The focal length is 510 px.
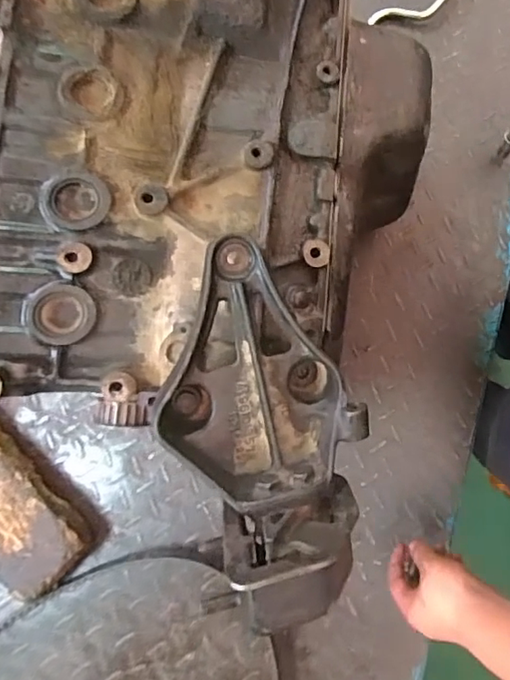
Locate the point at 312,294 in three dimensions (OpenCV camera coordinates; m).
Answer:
(0.054, -0.044, 0.448)

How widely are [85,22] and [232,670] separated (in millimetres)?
703

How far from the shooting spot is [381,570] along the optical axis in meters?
0.676

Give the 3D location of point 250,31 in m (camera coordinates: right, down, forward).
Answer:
(-0.004, -0.270, 0.417)

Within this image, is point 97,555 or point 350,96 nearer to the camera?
point 350,96

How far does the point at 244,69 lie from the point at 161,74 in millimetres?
79

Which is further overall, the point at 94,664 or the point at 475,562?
the point at 475,562

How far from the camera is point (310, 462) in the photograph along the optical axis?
1.320 ft

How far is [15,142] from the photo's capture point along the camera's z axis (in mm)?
452

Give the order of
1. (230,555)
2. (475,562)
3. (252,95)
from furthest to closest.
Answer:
(475,562)
(252,95)
(230,555)

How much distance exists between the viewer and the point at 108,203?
0.458 meters

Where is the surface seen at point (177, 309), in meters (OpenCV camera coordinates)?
(-0.057, -0.032, 0.458)

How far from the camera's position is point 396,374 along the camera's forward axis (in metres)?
0.675

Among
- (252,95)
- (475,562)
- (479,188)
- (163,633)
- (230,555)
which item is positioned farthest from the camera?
(475,562)

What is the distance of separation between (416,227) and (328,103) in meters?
0.290

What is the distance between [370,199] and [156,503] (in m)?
0.463

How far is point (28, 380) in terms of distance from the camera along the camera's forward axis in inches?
18.50

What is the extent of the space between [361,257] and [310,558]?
41.8 centimetres

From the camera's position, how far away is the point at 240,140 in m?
0.444

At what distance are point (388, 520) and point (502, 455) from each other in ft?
0.543

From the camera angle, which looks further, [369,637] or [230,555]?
[369,637]

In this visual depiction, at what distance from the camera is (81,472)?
757mm

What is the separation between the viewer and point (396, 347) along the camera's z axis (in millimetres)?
676
